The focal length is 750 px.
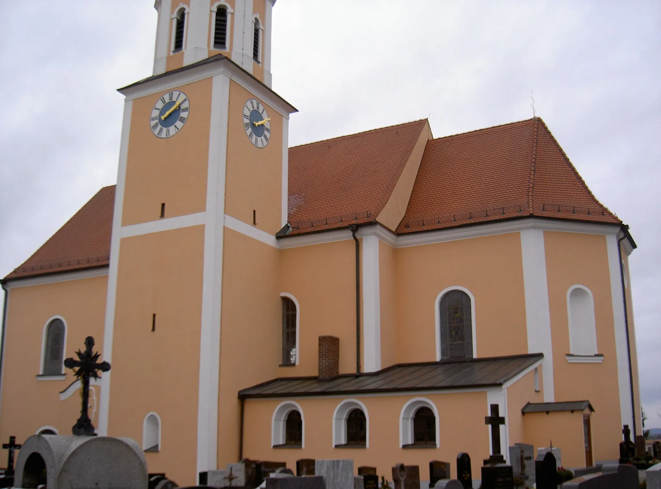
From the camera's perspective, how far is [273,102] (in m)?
20.9

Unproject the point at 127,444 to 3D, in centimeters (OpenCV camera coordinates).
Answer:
(-302, 298, 1116)

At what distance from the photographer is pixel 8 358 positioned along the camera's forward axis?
22.9 m

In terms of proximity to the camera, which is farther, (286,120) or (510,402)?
(286,120)

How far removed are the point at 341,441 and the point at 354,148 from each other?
32.7ft

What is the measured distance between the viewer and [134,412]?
1792cm

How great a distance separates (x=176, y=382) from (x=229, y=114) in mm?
6824

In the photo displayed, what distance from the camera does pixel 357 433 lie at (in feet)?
54.1

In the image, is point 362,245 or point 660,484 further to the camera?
point 362,245

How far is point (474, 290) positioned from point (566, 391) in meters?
3.15

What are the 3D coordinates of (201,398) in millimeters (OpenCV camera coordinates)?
(-2929, 3488, 16938)

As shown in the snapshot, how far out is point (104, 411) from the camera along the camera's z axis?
60.2ft

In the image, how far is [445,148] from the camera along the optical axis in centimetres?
2223

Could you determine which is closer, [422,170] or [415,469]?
[415,469]

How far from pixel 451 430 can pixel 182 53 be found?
12.0 m

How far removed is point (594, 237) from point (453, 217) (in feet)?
11.3

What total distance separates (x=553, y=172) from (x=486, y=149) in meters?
2.35

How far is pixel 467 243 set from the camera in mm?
18594

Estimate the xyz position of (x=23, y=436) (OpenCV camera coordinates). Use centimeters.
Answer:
(-893, 558, 2177)

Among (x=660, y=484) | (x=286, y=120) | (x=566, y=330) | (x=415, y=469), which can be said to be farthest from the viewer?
(x=286, y=120)

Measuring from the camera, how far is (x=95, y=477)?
10773 millimetres

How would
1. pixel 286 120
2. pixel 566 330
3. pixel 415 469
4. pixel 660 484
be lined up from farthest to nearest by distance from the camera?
1. pixel 286 120
2. pixel 566 330
3. pixel 415 469
4. pixel 660 484

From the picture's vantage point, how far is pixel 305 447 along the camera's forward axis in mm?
16656
